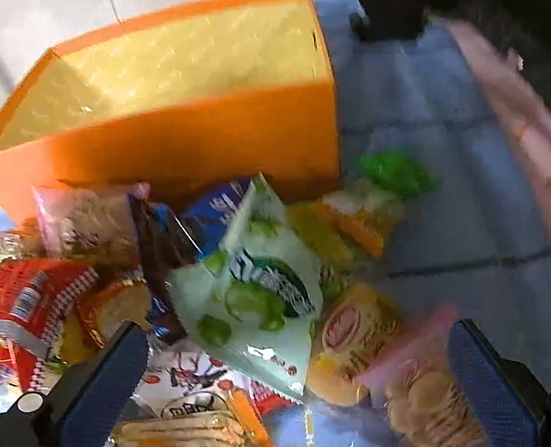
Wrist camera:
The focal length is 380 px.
light green chip bag (x, y):
(261, 291)
pink cracker pack (x, y):
(425, 400)
